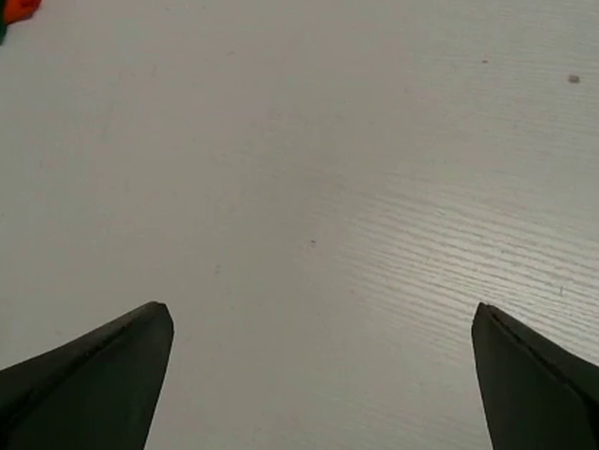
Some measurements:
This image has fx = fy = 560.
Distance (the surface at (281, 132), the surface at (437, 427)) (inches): 8.6
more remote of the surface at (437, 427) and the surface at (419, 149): surface at (419, 149)
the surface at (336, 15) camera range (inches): 16.1
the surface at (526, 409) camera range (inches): 4.0
